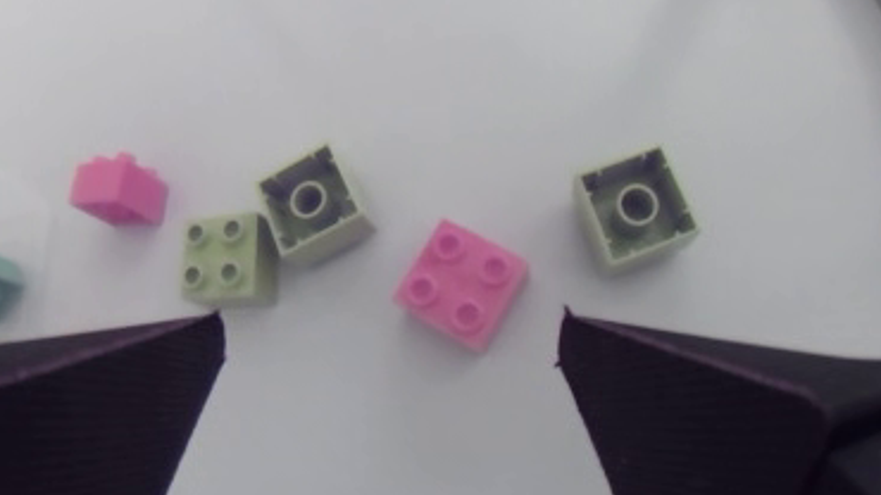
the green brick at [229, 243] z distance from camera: 7.4 in
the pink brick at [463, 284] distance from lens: 6.4 in
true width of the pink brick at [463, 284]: 1.3 in
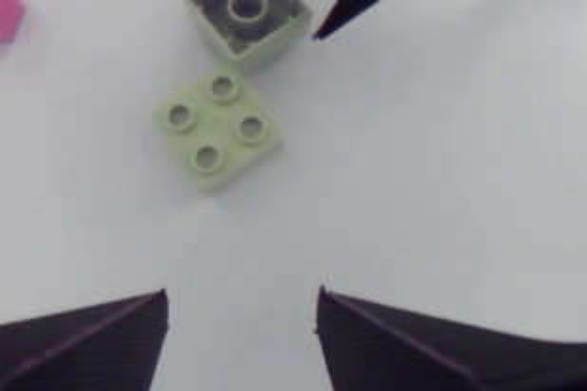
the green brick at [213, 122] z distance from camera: 5.2 in
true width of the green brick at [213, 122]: 1.2 in
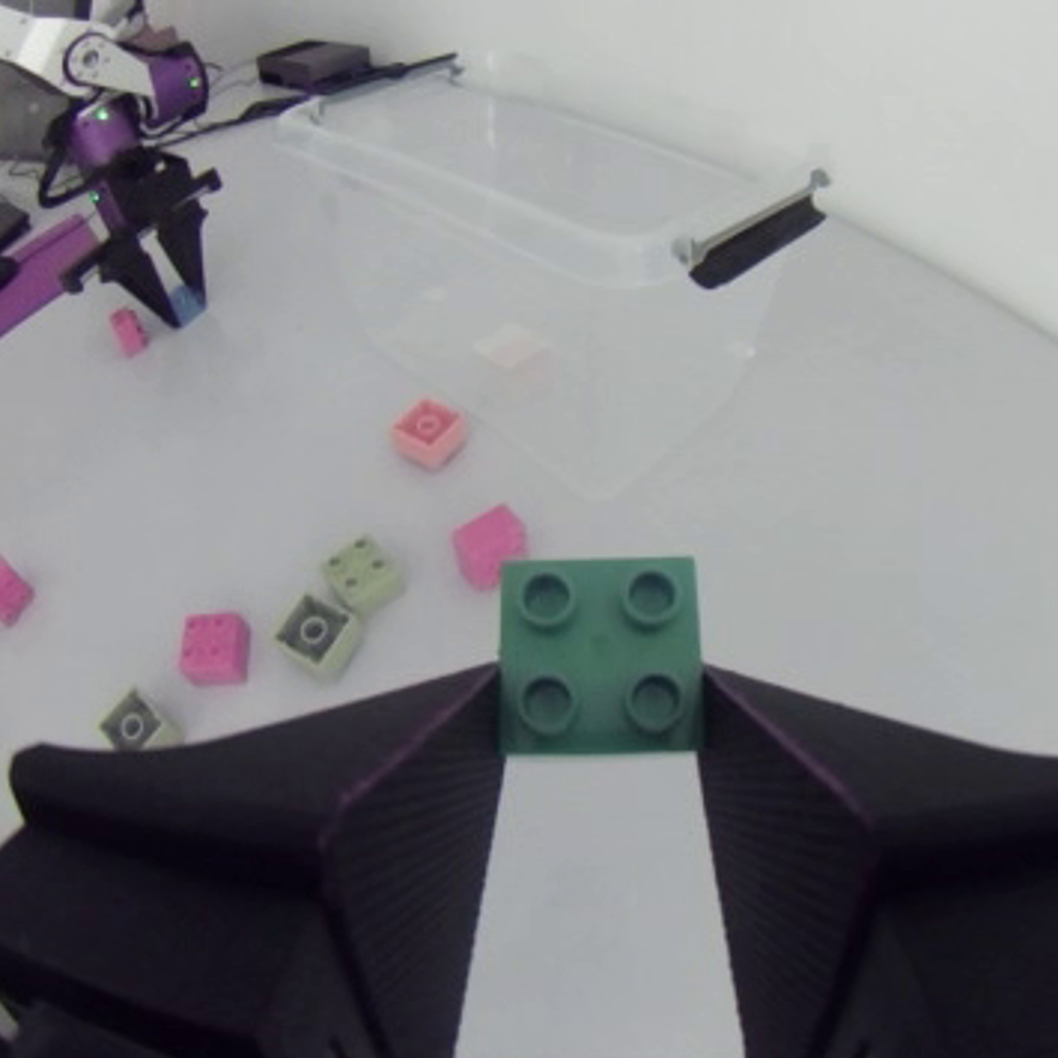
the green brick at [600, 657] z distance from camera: 4.0 in
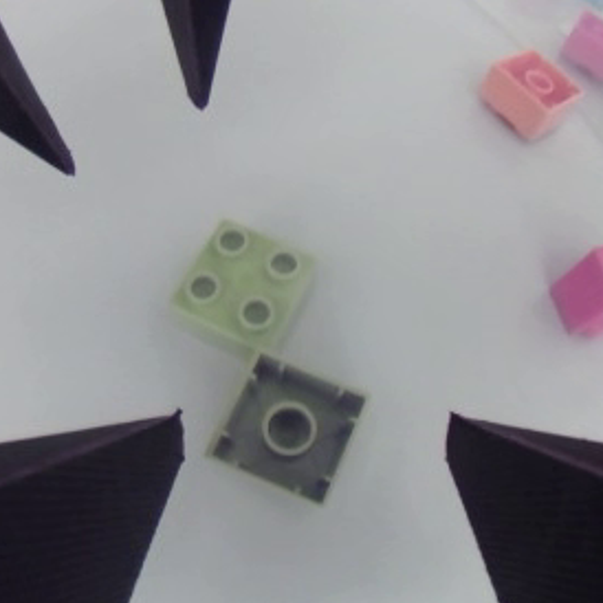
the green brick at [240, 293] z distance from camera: 5.3 in
